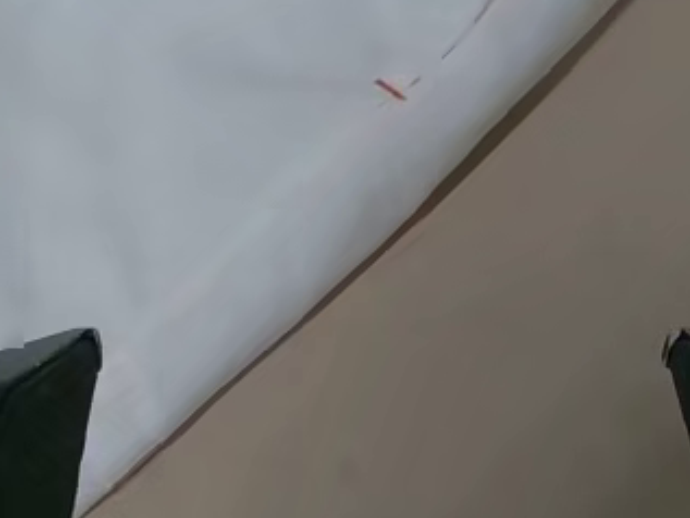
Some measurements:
<question>Of the point at (427, 168) and the point at (112, 214), which has the smaller depth? Answer in a sentence.</question>
<answer>Between the point at (427, 168) and the point at (112, 214), the one closer to the camera is the point at (427, 168).</answer>
<question>Of the point at (351, 503) and the point at (349, 94), which has the smaller depth? Answer in a sentence.</question>
<answer>Between the point at (351, 503) and the point at (349, 94), the one closer to the camera is the point at (351, 503).</answer>
<question>Looking at this photo, what's the depth of the point at (612, 120)? Round it. Tell me briefly.</question>
<answer>The depth at the point at (612, 120) is 16 cm.</answer>
<question>Between the point at (112, 214) and the point at (351, 503), how far is it? Round it. Answer in a sentence.</question>
<answer>The point at (112, 214) lies at a distance from the point at (351, 503) of about 9 cm.</answer>
